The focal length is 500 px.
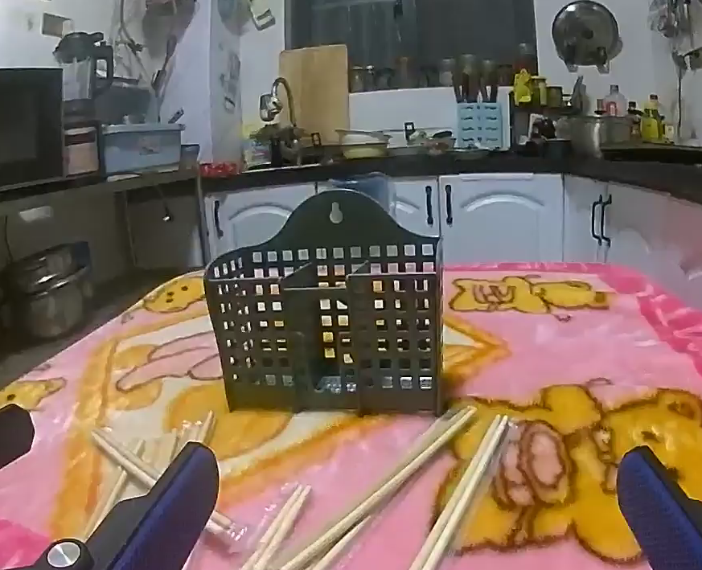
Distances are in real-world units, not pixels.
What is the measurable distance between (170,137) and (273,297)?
4.821 ft

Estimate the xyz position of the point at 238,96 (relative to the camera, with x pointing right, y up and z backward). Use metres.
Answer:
(-0.544, 0.877, -2.161)

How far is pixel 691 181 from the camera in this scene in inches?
22.00

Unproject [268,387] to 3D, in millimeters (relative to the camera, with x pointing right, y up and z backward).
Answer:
(-65, -80, -379)

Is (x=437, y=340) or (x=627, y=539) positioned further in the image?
(x=437, y=340)

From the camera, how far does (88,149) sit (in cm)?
116.0

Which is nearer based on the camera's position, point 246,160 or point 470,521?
point 470,521

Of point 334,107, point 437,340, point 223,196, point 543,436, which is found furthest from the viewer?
point 334,107

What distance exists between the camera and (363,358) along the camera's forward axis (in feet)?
1.163

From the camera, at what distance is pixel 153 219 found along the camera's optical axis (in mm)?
1793

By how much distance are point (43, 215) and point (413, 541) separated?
1.618 m

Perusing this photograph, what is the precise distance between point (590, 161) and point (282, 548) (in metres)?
1.211

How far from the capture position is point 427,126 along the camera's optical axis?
80.30 inches

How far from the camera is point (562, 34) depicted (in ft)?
5.869

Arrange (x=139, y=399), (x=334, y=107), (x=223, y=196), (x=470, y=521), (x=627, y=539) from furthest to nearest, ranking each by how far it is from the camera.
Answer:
(x=334, y=107) → (x=223, y=196) → (x=139, y=399) → (x=470, y=521) → (x=627, y=539)

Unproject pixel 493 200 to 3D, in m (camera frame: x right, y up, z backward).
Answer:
(0.455, 0.278, -1.539)

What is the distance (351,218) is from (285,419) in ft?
0.555

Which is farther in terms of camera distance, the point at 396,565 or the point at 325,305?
the point at 325,305

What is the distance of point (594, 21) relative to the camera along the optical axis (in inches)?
67.31

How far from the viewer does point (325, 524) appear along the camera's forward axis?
0.247m

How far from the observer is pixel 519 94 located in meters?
1.836

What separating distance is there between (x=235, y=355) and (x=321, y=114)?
6.216 feet

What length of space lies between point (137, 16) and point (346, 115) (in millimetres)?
1041
